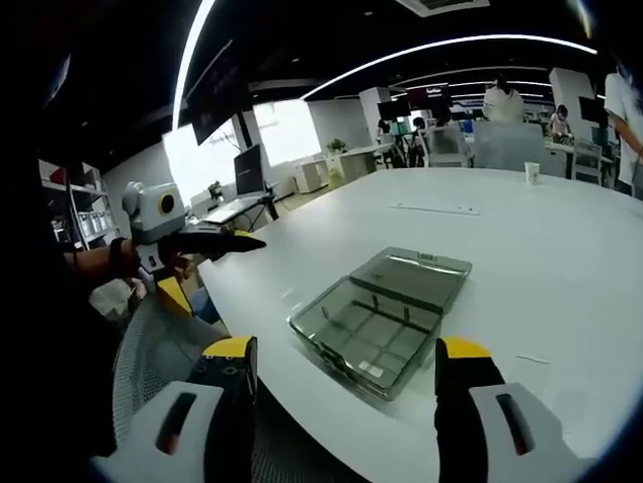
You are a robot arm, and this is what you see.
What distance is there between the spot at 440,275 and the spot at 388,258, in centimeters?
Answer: 10.4 centimeters
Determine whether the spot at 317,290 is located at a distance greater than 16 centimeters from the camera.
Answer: yes
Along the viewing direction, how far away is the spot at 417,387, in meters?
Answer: 0.171 meters
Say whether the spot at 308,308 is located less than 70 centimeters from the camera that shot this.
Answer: yes
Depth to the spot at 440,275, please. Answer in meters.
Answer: 0.283 meters
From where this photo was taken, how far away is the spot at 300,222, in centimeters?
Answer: 78.6 centimeters
